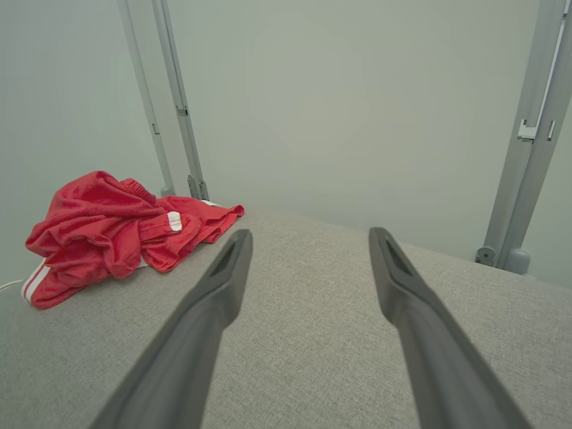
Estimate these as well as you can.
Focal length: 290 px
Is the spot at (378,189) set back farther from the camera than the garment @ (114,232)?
yes
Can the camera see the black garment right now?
no
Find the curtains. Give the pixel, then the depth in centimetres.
I can't find the curtains in this picture.
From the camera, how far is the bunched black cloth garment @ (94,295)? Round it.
This photo doesn't show any bunched black cloth garment.
